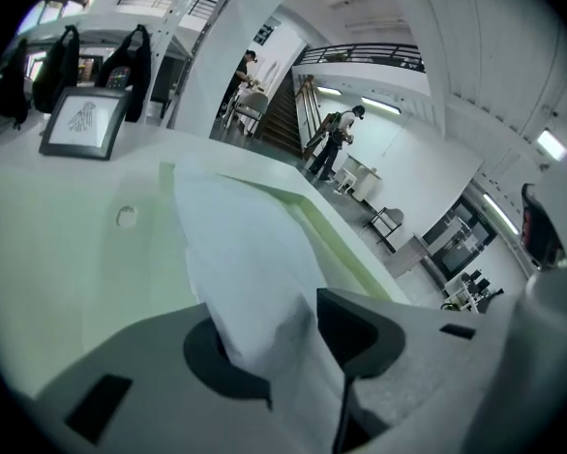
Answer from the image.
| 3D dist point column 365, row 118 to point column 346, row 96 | 1.1 metres |
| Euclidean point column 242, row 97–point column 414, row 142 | 3.4 metres |
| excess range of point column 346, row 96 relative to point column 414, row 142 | 1.0 metres |
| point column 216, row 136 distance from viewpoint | 1.8 metres |
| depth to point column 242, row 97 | 1.6 metres |
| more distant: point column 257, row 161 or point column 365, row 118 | Point column 365, row 118 |
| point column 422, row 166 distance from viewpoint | 2.1 metres |
